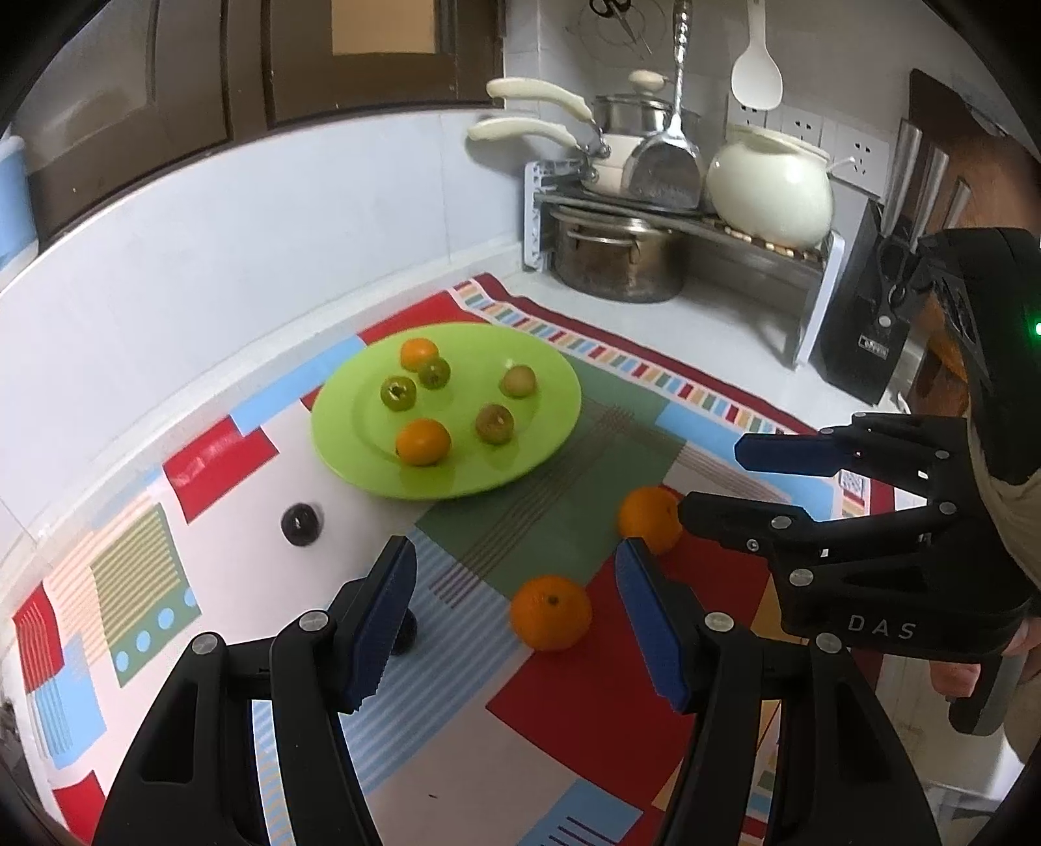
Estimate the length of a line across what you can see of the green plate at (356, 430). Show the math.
Actual span: about 21.5 cm
Edge pixels: (313, 441), (577, 379)
Span in pixels = sqrt((577 - 313)^2 + (441 - 379)^2) = 271 px
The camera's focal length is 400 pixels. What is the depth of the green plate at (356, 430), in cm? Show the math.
Depth = focal length * actual span / span in pixels = 400 * 21.5 / 271 = 31.7 cm
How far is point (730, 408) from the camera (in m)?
0.33
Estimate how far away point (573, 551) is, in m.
0.23
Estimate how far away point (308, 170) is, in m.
0.27
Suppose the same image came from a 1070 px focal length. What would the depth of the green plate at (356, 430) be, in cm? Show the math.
Depth = focal length * actual span / span in pixels = 1070 * 21.5 / 271 = 84.9 cm
